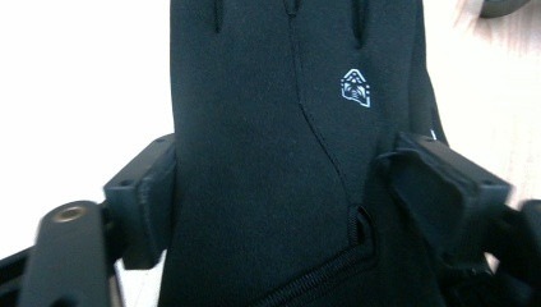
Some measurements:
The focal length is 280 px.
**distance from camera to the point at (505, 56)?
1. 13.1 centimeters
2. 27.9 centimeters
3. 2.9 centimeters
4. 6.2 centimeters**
1

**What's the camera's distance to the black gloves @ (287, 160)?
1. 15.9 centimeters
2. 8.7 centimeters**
2

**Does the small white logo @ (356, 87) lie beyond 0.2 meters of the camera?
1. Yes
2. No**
2

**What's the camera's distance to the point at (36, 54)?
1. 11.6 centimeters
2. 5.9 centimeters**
1

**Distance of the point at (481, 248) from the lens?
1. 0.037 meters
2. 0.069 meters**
2

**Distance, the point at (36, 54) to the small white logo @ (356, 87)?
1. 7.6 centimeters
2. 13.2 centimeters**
2

